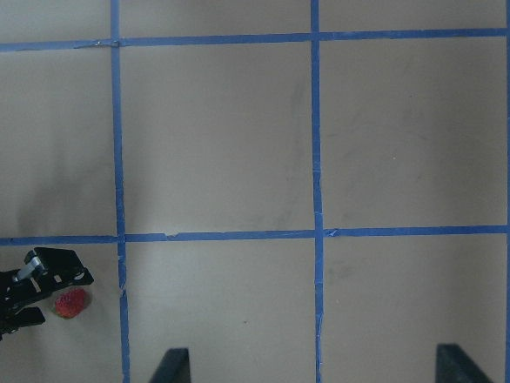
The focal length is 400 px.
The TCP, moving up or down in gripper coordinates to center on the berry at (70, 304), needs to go 8.5 centimeters down.
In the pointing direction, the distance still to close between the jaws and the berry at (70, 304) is 30.4 centimeters.
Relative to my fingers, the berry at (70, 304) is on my left.
